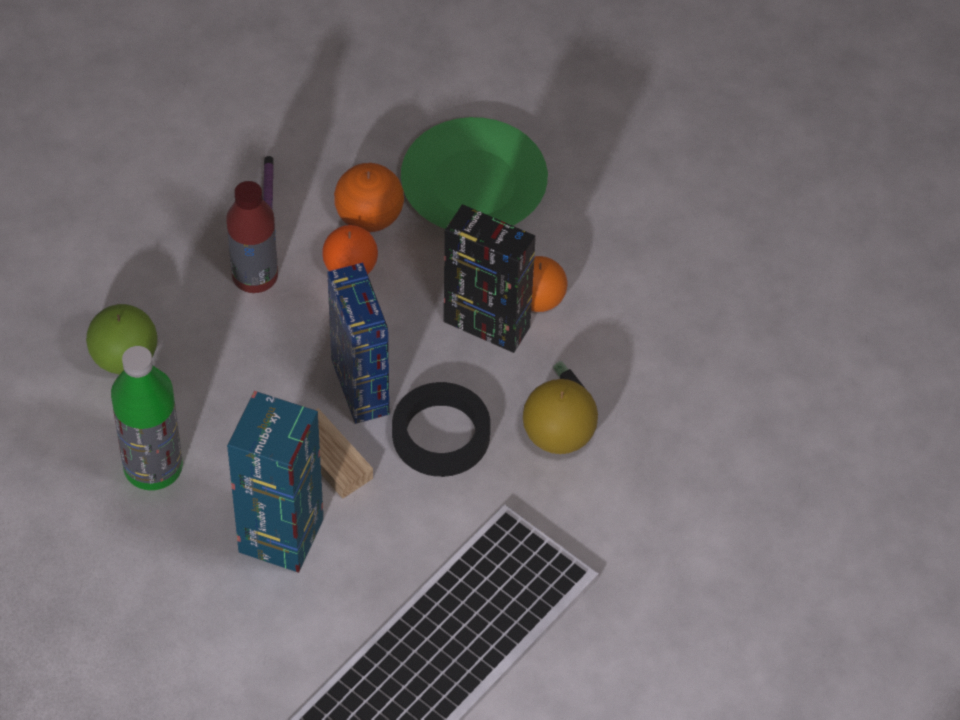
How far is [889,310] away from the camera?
3.146m

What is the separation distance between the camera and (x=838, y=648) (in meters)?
2.905

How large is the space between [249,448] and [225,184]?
54.3cm

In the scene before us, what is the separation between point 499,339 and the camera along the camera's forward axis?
3.096 metres

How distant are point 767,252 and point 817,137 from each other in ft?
0.596

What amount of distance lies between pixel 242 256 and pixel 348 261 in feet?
0.390

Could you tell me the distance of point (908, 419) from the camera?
10.055 ft

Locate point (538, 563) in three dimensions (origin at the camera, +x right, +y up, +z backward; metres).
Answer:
(0.062, -0.214, -2.936)

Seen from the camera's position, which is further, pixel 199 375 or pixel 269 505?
pixel 199 375

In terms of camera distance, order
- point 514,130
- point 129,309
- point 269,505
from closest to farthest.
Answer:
point 269,505 → point 129,309 → point 514,130

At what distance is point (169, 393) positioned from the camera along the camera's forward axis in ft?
9.473

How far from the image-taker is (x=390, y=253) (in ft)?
10.424

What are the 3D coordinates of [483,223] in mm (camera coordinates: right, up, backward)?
(4, 146, -2986)

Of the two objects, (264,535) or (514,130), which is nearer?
(264,535)

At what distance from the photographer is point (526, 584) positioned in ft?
9.588

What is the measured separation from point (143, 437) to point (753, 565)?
65.7 centimetres

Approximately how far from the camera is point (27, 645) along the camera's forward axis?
2.890 m
